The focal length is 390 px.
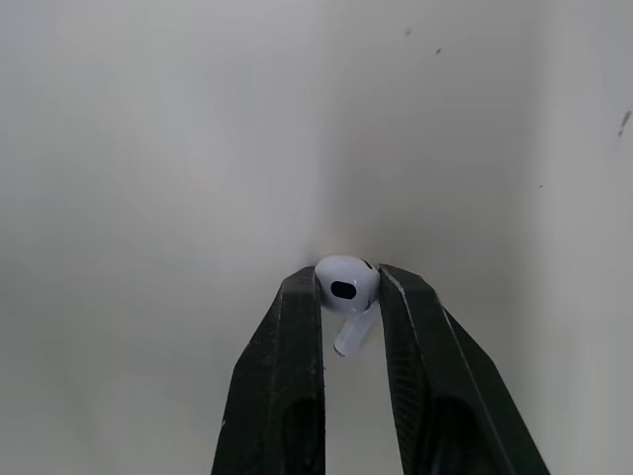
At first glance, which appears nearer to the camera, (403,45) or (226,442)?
(226,442)

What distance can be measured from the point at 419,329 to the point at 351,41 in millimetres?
66

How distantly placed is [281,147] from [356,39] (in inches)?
1.21

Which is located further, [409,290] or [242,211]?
[242,211]

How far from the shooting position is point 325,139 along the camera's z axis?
0.096 meters

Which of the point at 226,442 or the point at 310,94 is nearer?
the point at 226,442

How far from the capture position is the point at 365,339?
0.351 feet

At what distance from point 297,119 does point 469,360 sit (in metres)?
0.066

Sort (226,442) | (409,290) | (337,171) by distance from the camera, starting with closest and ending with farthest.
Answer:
(226,442) → (409,290) → (337,171)

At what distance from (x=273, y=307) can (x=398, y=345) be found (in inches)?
1.02

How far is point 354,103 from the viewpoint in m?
0.093

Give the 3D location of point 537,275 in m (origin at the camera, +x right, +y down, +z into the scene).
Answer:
(0.062, 0.010, 0.108)

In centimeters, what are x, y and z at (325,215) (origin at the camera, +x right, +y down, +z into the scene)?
(0.2, -0.7, 10.4)

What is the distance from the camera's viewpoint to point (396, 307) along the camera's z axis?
8.0 cm

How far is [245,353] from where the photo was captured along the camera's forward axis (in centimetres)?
6.8

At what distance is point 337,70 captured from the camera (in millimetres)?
91

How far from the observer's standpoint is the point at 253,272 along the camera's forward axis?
0.108 m

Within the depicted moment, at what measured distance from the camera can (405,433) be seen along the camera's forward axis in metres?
0.070

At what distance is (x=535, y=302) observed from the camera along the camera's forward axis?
11.0 cm

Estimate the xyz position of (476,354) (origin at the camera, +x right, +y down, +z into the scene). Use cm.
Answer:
(2.7, 2.0, 6.7)

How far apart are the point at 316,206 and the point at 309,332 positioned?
4.2cm

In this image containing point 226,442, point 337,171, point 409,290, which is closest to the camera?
point 226,442

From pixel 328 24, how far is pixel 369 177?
0.037 metres
